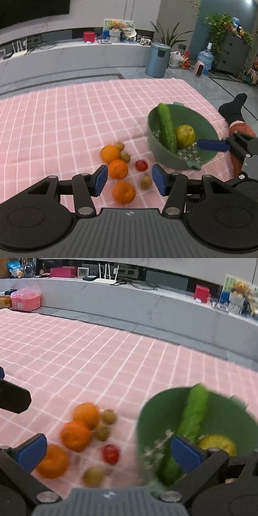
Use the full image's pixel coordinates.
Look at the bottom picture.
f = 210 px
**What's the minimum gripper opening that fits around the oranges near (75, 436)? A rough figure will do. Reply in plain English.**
I'd estimate 44 millimeters.

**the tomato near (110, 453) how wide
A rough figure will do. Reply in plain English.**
I'd estimate 29 millimeters.

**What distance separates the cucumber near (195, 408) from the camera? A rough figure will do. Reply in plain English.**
The camera is 272 millimeters from the cucumber near (195, 408).

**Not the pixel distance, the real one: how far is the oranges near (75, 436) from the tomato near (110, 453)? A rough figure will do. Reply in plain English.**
Approximately 54 millimeters.

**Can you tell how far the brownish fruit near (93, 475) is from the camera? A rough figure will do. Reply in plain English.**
Roughly 250 millimeters from the viewpoint.

